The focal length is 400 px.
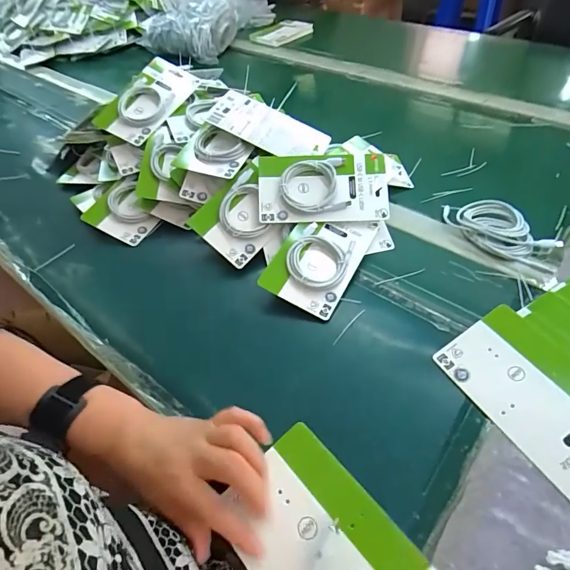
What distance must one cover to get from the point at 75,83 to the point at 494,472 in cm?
130.2

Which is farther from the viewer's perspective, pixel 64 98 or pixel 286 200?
pixel 64 98

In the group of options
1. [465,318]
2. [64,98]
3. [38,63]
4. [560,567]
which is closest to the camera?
[560,567]

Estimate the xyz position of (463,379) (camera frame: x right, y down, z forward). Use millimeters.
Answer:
(187, 100, 415)

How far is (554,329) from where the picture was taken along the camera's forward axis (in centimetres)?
41.2

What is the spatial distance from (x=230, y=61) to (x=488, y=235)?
3.383 ft

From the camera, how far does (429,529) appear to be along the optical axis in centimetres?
33.1

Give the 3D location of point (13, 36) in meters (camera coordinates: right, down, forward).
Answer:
(-0.858, -0.785, 1.250)

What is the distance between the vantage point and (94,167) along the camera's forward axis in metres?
0.732

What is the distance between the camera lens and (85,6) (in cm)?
119.2

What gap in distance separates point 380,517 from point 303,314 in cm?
24.0

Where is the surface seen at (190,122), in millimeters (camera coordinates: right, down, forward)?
(-162, -278, 676)

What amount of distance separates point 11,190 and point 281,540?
82.0cm

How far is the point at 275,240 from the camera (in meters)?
0.566

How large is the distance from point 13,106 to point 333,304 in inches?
40.90

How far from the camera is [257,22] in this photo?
4.535 ft

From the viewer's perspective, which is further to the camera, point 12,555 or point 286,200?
point 286,200

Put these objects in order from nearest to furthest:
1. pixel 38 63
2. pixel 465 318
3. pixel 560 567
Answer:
pixel 560 567 < pixel 465 318 < pixel 38 63

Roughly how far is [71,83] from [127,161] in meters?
0.649

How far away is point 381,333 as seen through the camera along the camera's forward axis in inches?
18.55

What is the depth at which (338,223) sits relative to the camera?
55.9cm

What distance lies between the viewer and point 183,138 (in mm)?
654

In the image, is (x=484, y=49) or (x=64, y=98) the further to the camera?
(x=484, y=49)
